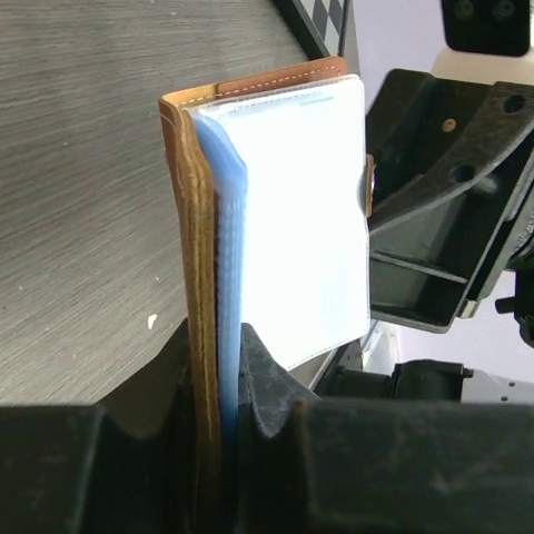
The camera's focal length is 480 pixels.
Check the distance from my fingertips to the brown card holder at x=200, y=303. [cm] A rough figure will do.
About 6 cm straight-line.

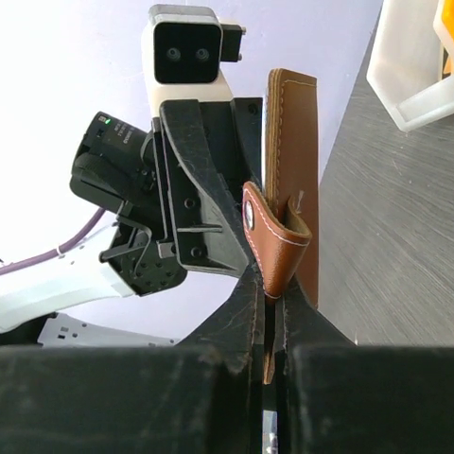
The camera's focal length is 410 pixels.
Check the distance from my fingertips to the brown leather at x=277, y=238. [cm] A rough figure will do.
About 5 cm straight-line.

